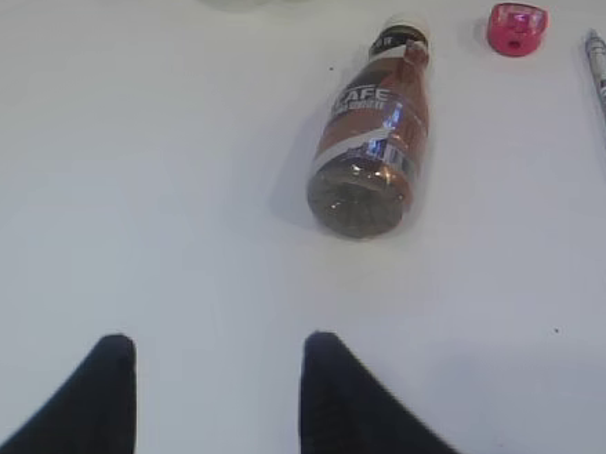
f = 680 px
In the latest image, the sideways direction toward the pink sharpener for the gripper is right.
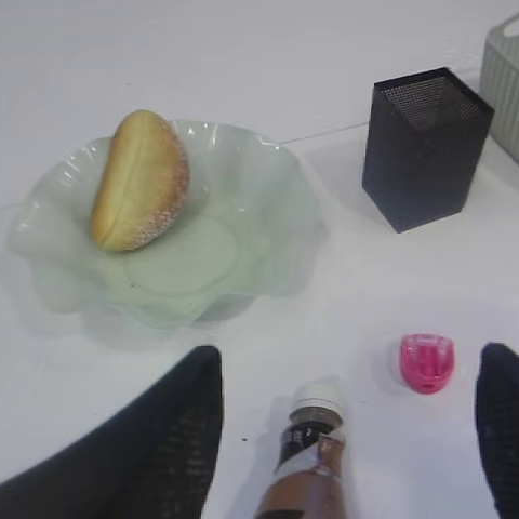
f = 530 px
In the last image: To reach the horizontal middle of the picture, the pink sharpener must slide left.
